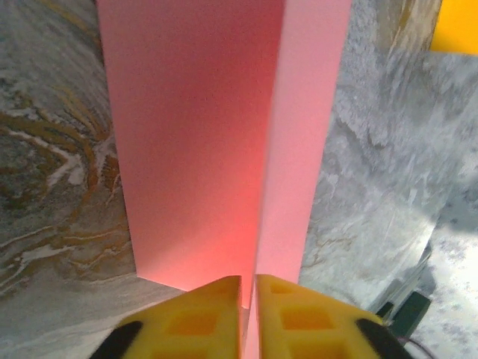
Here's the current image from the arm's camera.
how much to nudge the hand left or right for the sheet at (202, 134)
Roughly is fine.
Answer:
0.01 m to the left
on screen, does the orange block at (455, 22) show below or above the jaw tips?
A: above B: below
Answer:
A
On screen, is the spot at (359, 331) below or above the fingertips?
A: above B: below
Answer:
B
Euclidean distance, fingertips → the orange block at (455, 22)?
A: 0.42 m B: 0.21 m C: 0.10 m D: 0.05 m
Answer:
B
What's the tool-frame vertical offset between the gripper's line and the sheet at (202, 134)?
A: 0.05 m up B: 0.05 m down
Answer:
A
